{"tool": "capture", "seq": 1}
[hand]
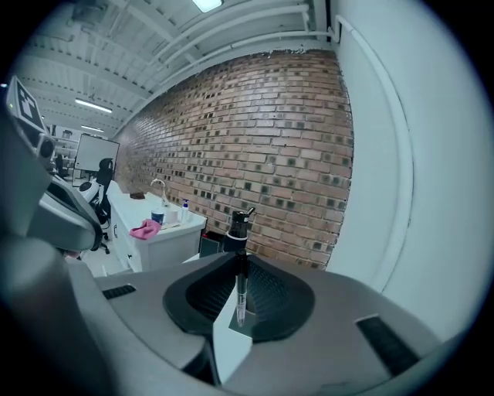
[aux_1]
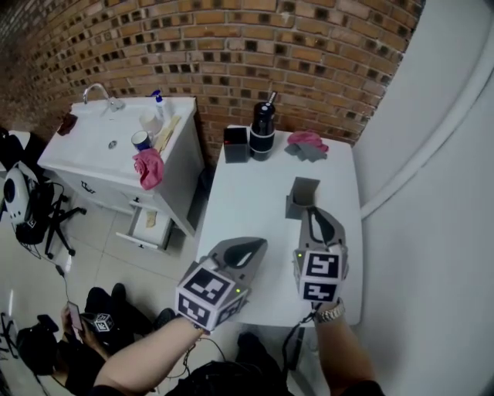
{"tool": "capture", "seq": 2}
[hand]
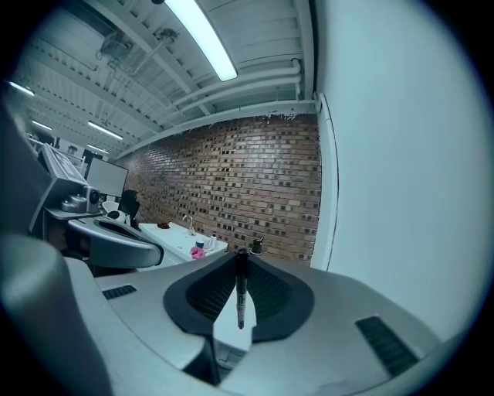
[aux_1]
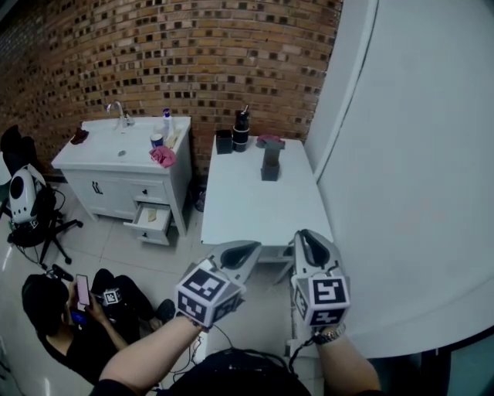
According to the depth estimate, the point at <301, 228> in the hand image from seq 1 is sixty centimetres from the camera.
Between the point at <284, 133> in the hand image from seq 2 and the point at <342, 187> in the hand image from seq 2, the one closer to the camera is the point at <342, 187> in the hand image from seq 2.
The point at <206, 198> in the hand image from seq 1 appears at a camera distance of eighty-four centimetres.
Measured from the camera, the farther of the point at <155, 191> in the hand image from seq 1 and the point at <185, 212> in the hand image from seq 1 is the point at <155, 191> in the hand image from seq 1.
